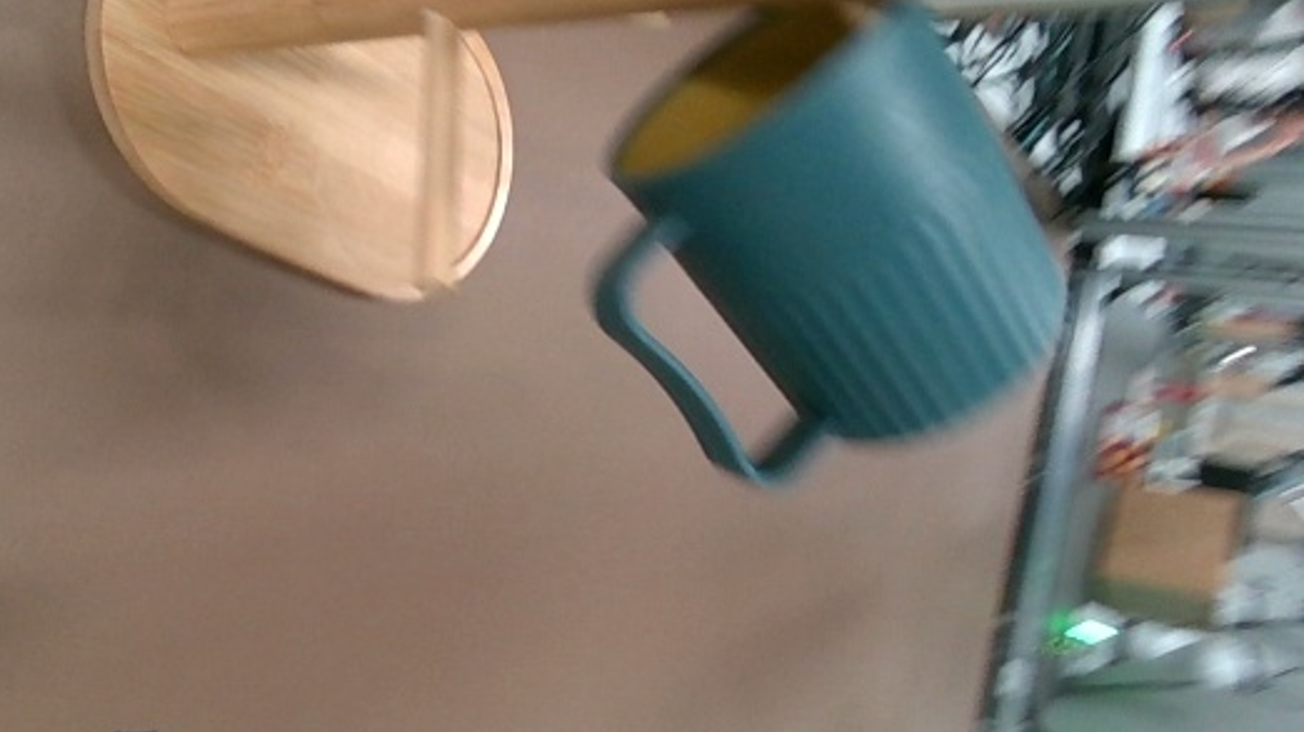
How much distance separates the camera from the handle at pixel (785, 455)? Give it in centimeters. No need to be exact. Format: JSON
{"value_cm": 25}

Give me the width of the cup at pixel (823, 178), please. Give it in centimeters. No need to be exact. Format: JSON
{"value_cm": 10}

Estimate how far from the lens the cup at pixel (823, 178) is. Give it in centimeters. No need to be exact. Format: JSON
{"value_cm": 20}

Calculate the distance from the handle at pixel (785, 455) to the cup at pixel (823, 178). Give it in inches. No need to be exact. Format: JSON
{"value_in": 3}

